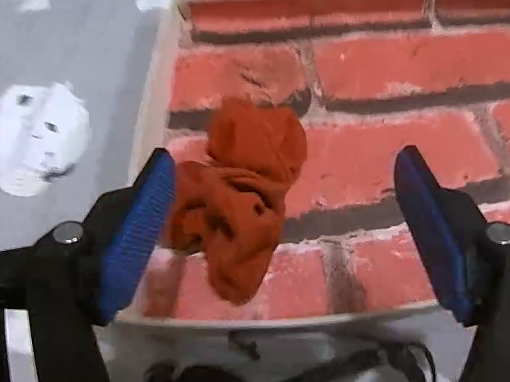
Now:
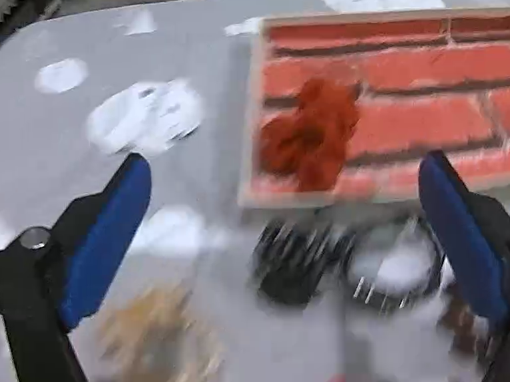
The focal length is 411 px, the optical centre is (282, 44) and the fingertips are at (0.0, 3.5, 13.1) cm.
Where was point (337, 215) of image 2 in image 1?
[266, 337]
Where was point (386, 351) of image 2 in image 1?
out of view
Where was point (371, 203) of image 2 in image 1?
[319, 319]
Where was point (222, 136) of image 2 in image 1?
[108, 175]
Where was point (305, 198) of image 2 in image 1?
[214, 316]
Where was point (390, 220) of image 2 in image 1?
[348, 355]
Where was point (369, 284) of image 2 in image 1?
out of view
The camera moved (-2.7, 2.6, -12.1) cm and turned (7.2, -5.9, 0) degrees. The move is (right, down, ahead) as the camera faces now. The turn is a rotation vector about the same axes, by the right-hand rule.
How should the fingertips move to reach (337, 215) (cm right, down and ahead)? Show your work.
Same point in image 1: (266, 337)
Lens distortion: too large to triangulate
Estimated depth ≈ 23.6 cm
Right of the camera ≈ 3.3 cm
Down from the camera ≈ 10.5 cm
Offset = (right, down, depth) - fingertips = (3.3, 10.5, 23.6) - (0.0, 3.5, 13.1) = (3.3, 7.0, 10.5) cm
Between the fingers? no
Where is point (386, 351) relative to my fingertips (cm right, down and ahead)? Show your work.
Same point in image 1: out of view, so can't triangulate
Estimated depth ≈ 17.3 cm
Right of the camera ≈ 5.7 cm
Down from the camera ≈ 16.9 cm
Offset = (right, down, depth) - fingertips = (5.7, 16.9, 17.3) - (0.0, 3.5, 13.1) = (5.7, 13.4, 4.2) cm
Between the fingers? no
